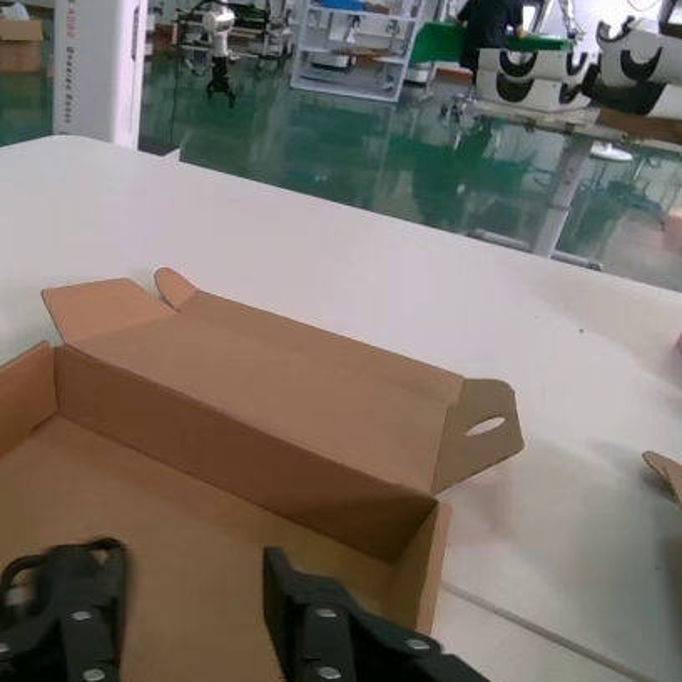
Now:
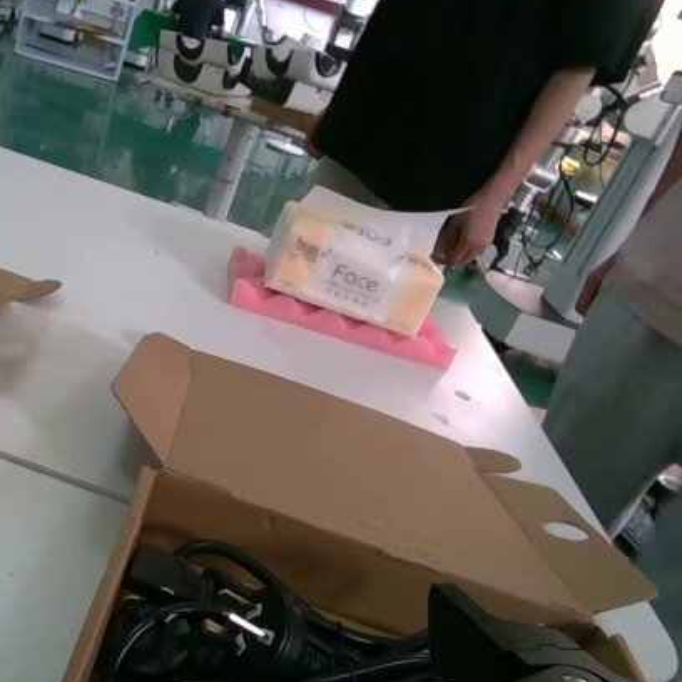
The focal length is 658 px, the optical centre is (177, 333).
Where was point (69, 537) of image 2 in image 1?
out of view
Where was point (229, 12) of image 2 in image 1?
[527, 8]
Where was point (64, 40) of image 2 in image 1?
[337, 67]
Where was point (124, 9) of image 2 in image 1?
[402, 26]
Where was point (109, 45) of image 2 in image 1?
[387, 66]
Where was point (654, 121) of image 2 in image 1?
out of view
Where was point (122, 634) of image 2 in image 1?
out of view
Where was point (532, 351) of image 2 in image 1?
out of view
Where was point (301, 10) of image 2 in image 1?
out of view
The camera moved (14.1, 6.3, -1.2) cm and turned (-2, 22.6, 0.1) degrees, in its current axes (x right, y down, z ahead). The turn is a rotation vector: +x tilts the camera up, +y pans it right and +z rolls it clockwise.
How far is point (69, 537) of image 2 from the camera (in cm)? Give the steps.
Match in image 1: out of view, so can't triangulate
Depth by eye ≈ 34.4 cm
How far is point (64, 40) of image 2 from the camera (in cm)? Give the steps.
Match in image 1: (337, 67)
Lens distortion: small
Without the rotation = (337, 67) rotated by (2, -22.6, -0.1) degrees = (73, 44)
Shift in x = 73 - 64 = 9 px, too small to triangulate
Depth by eye ≈ 641.9 cm
